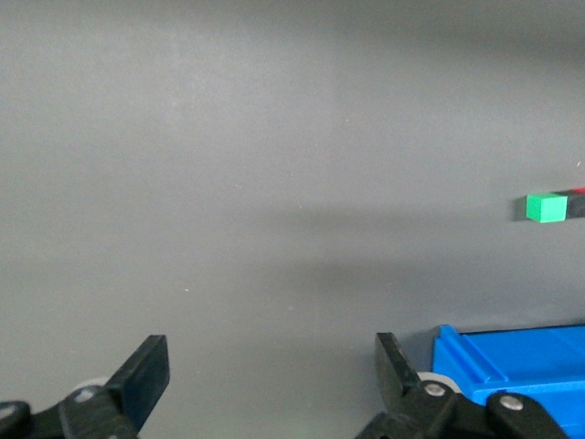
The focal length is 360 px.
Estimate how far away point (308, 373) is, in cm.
58.1
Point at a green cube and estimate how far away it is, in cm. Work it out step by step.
Pixel: (545, 208)
Opposite edges: (547, 193), (547, 222)
Apparent size = 222 - 193 = 29 px
Physical size ≈ 4.3 cm
Depth = focal length × physical size / apparent size = 360 × 4.3 / 29 = 53.4 cm
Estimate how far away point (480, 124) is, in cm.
50.5
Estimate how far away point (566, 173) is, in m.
0.53
